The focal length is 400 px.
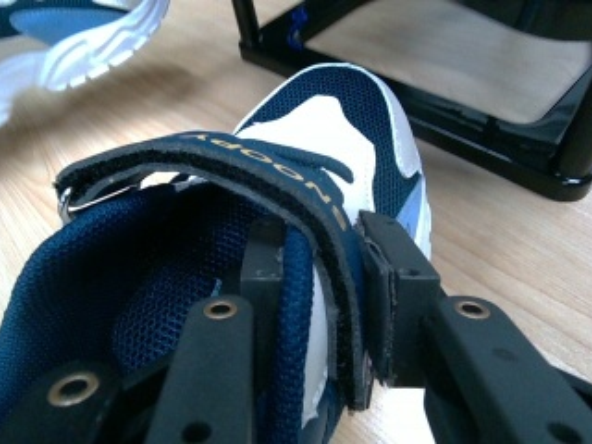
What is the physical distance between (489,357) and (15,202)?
310 mm

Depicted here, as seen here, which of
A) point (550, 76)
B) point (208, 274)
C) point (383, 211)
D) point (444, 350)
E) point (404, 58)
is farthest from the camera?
point (404, 58)

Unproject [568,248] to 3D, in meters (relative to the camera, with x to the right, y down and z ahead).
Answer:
(0.126, 0.012, 0.188)

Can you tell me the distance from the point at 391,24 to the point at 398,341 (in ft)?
1.041

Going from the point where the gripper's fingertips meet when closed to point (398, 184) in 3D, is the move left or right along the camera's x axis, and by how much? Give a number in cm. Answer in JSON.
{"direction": "right", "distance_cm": 2.9}

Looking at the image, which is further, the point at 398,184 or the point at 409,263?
the point at 398,184

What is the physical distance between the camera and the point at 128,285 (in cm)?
9.1

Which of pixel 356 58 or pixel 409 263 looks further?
pixel 356 58

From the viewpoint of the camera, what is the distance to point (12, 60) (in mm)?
254

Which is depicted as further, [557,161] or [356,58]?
[356,58]

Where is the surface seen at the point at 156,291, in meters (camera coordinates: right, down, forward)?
(-0.033, 0.016, 0.093)

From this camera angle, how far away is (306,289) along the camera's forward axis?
0.250 ft

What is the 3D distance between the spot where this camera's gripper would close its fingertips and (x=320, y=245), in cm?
3.0

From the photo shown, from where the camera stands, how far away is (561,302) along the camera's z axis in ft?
0.569

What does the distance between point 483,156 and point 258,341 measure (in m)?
0.193

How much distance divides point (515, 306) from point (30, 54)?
12.42 inches

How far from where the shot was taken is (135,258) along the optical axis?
0.300ft

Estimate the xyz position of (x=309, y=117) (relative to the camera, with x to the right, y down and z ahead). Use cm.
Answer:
(0.5, -3.9, 15.1)

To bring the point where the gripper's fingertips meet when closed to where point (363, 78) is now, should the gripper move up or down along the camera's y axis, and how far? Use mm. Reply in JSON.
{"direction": "up", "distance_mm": 63}

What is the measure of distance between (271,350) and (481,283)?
143 mm

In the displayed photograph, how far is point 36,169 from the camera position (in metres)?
0.291

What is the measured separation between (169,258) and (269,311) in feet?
0.119

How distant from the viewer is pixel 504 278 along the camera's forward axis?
18.4 cm

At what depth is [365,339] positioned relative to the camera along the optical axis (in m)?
0.087

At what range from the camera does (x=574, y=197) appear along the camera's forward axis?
7.86 inches

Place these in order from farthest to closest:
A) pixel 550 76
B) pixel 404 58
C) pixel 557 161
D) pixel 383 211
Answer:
pixel 404 58 → pixel 550 76 → pixel 557 161 → pixel 383 211

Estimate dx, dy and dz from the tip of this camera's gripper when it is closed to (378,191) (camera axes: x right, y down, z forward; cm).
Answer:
(2.1, -1.6, 2.1)
